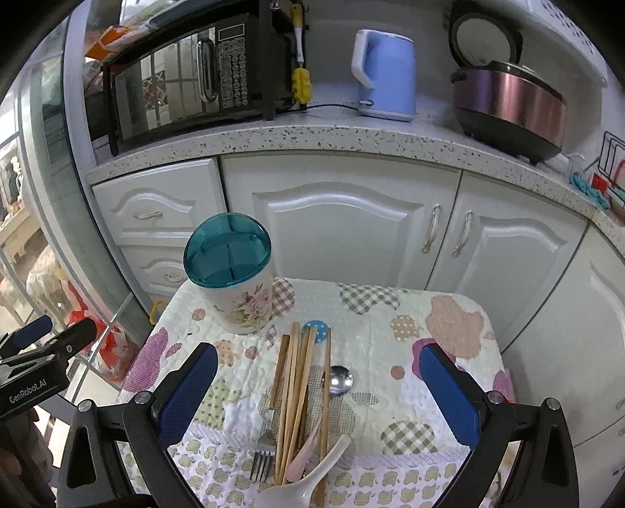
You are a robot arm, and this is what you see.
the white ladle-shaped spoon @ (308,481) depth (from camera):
0.191 metres.
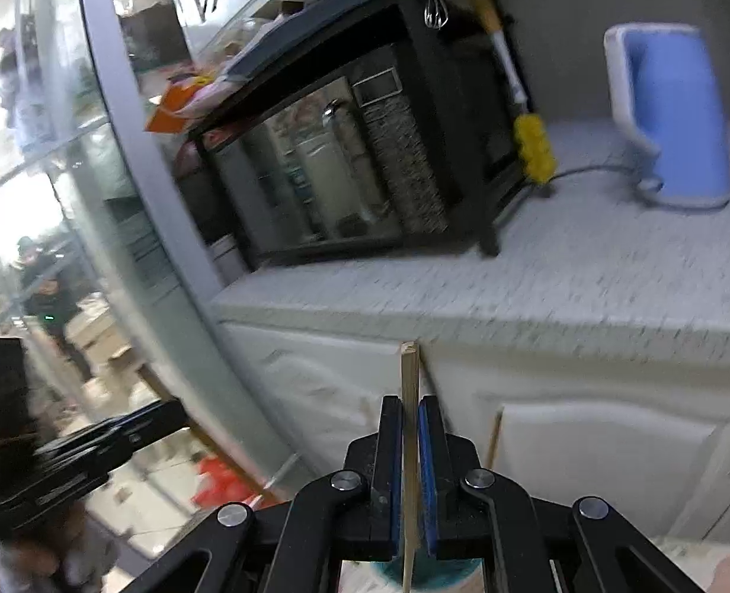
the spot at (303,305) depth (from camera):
0.485 metres.
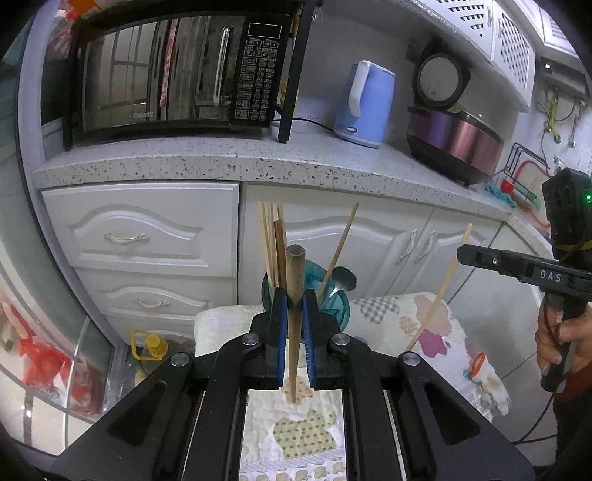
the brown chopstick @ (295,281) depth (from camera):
0.113 metres.
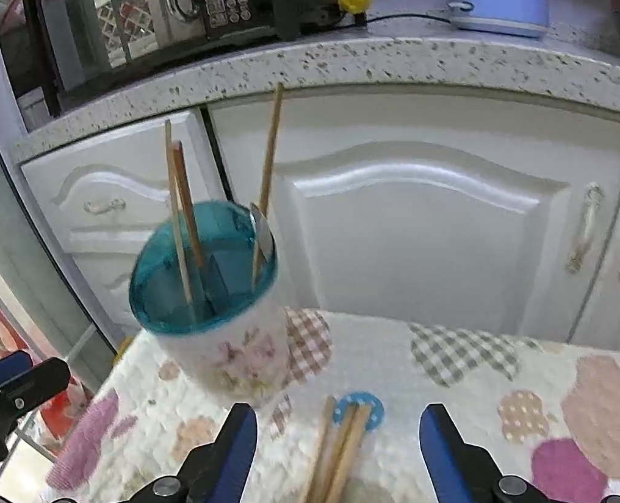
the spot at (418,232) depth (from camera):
0.397 metres.
